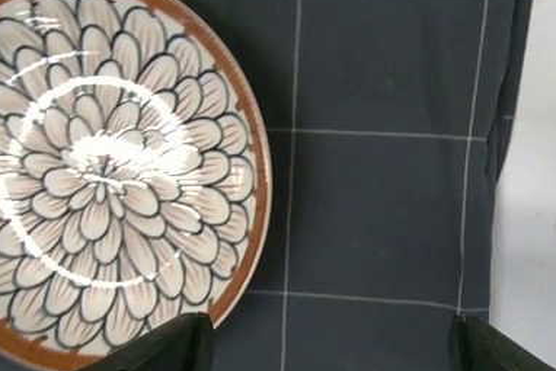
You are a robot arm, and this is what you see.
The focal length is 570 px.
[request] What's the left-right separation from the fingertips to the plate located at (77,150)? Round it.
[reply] Left: 14 centimeters.
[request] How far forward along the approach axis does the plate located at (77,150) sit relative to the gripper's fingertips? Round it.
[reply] Approx. 16 centimeters.
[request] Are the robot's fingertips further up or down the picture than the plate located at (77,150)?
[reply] Down.
